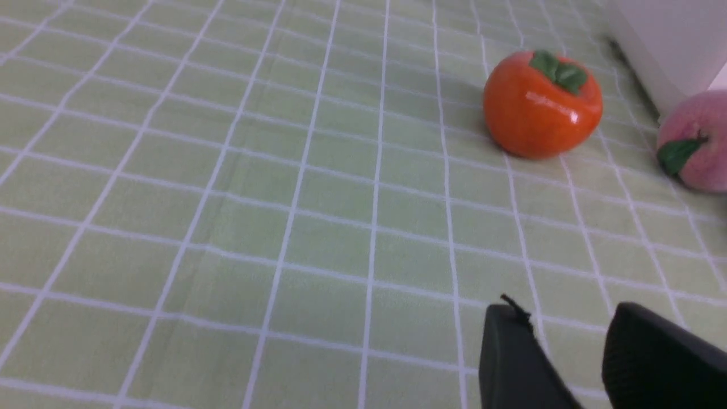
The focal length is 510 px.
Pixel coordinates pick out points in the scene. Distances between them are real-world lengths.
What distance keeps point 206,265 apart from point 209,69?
0.173 m

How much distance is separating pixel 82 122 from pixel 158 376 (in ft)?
0.543

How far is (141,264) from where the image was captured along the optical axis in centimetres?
23.5

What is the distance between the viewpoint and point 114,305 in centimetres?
21.7

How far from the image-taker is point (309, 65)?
0.394 m

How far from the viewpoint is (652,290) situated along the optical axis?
30.9 cm

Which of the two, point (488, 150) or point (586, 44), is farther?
point (586, 44)

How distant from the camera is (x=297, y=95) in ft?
1.186

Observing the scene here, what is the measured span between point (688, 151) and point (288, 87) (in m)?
0.301

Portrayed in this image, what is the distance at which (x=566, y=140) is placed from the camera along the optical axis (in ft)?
1.143

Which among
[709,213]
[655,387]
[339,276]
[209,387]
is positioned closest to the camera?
[655,387]

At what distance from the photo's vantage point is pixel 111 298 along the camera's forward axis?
21.9cm

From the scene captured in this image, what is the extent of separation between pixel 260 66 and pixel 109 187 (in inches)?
6.22

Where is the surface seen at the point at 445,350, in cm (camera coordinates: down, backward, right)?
(6.6, -24.2, 3.7)

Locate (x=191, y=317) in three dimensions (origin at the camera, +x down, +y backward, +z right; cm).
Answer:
(4.6, -22.2, -7.5)

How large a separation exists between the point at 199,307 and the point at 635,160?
35.4 centimetres

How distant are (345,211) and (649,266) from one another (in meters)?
0.196

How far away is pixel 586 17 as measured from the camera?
2.045ft

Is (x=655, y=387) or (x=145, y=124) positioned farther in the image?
(x=145, y=124)

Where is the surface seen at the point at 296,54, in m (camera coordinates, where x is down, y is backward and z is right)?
(-0.122, -0.401, -0.055)

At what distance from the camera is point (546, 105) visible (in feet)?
1.105

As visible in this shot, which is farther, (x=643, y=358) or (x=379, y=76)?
(x=379, y=76)

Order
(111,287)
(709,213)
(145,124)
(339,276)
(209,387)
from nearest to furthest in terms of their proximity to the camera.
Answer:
(209,387) < (111,287) < (339,276) < (145,124) < (709,213)
